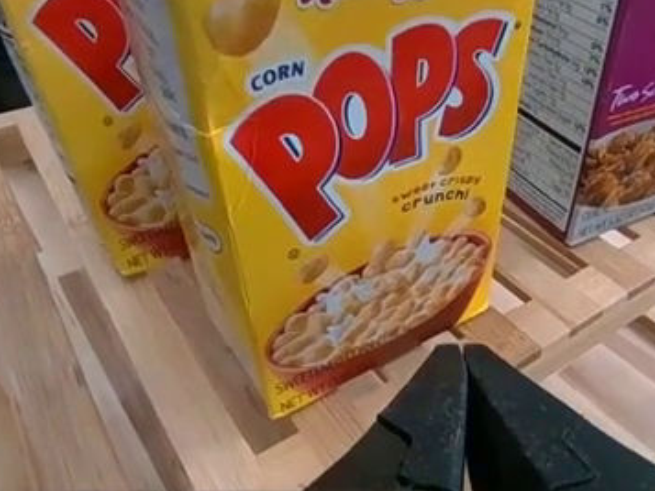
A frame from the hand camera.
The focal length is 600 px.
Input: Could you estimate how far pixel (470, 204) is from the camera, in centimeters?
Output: 14.3 cm.
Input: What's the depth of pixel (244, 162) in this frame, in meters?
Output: It's 0.108 m away.
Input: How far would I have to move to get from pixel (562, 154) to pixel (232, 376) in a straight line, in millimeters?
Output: My estimate is 120 mm.
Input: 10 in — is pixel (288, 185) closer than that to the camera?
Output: Yes.
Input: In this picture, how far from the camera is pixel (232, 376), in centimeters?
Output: 16.5 cm.
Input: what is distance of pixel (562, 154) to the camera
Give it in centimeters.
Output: I'd estimate 18.1 cm.
